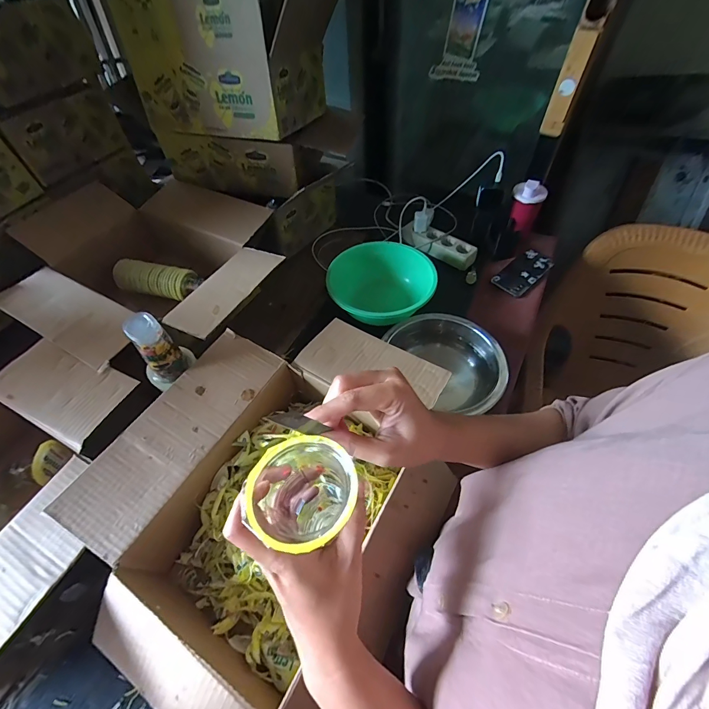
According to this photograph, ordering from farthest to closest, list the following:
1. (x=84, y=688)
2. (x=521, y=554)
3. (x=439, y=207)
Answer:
1. (x=439, y=207)
2. (x=84, y=688)
3. (x=521, y=554)

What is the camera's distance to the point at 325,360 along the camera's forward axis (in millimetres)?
579

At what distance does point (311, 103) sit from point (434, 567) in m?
0.911

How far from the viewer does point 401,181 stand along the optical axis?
1259 millimetres

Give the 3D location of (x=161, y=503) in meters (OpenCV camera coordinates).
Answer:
(-0.245, 0.189, 0.448)

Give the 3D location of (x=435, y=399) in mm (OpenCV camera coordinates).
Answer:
(122, 67, 530)

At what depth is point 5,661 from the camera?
0.460 metres

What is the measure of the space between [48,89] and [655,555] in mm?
1164

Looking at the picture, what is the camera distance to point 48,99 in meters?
0.747

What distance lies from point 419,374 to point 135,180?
934 mm

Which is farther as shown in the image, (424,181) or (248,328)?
(424,181)

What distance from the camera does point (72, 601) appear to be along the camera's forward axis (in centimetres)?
50.2

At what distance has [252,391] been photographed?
0.539m

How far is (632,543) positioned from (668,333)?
3.775 ft

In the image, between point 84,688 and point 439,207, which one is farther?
point 439,207

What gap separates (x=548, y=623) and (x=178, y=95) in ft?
3.217

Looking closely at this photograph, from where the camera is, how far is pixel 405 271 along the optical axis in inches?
31.47

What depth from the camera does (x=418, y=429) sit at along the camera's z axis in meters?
0.266

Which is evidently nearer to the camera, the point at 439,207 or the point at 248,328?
the point at 248,328

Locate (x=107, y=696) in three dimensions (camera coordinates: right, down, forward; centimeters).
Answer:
(-31.4, 43.3, 44.8)

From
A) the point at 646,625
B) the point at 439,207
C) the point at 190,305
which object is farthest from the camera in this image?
the point at 439,207

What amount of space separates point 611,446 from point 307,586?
21.7 centimetres

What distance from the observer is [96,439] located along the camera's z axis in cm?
50.3
